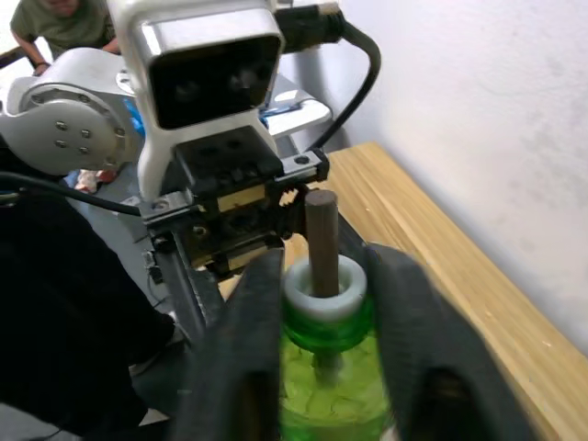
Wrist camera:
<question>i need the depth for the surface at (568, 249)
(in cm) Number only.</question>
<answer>27.0</answer>
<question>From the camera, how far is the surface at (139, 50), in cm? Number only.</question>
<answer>9.3</answer>
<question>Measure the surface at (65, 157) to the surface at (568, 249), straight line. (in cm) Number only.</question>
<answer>35.0</answer>
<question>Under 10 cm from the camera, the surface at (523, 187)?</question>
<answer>nope</answer>
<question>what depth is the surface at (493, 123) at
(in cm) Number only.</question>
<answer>31.3</answer>
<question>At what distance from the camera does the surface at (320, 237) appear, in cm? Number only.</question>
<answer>7.7</answer>
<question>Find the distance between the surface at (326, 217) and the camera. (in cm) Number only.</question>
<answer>7.5</answer>
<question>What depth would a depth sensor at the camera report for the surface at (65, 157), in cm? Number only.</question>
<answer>20.4</answer>
